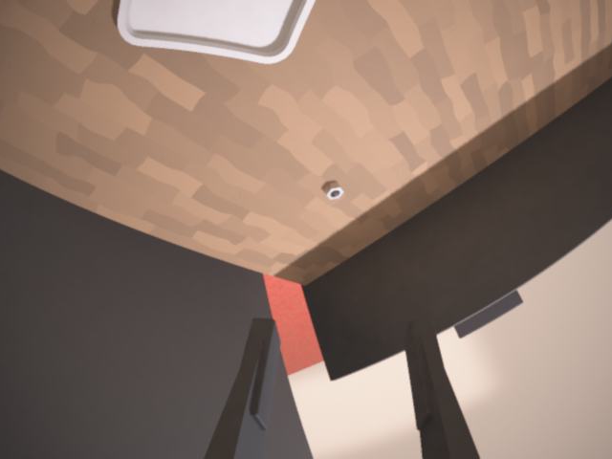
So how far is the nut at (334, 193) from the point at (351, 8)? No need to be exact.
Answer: ~30 centimeters
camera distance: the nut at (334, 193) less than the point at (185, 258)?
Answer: yes
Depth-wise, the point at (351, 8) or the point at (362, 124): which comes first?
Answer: the point at (351, 8)
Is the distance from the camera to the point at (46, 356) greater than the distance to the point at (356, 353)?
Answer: no
